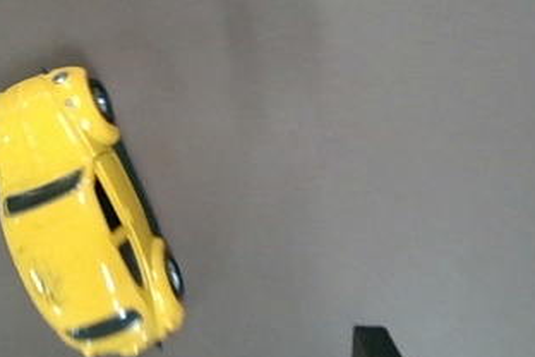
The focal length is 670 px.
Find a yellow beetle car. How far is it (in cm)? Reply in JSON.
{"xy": [96, 266], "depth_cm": 21.3}
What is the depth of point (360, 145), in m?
0.24
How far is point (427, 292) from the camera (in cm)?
24.1
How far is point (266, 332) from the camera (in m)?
0.25
